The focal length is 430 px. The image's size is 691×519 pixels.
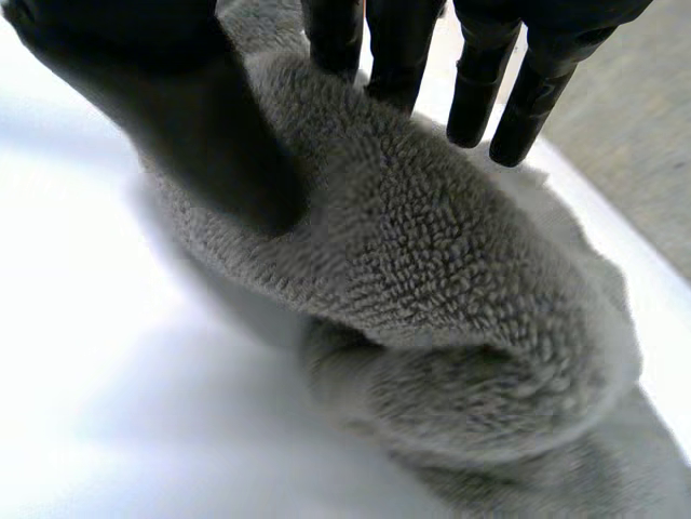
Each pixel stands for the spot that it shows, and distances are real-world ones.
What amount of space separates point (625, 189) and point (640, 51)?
0.764ft

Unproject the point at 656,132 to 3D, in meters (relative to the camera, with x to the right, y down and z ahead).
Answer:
(0.479, -0.188, 0.639)

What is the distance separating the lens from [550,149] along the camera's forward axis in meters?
0.770

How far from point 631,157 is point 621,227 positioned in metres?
0.129

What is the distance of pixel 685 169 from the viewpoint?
0.598 metres

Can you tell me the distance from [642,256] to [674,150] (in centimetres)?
17.6

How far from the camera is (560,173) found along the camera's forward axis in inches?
27.22

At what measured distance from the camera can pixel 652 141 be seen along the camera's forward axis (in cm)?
64.3

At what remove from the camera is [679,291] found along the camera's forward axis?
0.538 m

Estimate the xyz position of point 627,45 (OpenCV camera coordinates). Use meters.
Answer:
(0.480, -0.352, 0.706)

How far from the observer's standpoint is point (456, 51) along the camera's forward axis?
2.555ft

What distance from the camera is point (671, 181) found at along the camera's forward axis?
2.003 feet

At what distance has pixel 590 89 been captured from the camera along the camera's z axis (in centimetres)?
75.3

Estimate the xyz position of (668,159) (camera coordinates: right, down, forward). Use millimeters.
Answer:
(481, -142, 619)

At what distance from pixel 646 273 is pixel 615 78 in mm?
373

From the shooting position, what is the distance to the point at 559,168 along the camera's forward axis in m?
0.715

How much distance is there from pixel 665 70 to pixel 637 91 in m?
0.042

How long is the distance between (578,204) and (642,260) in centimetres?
11.1
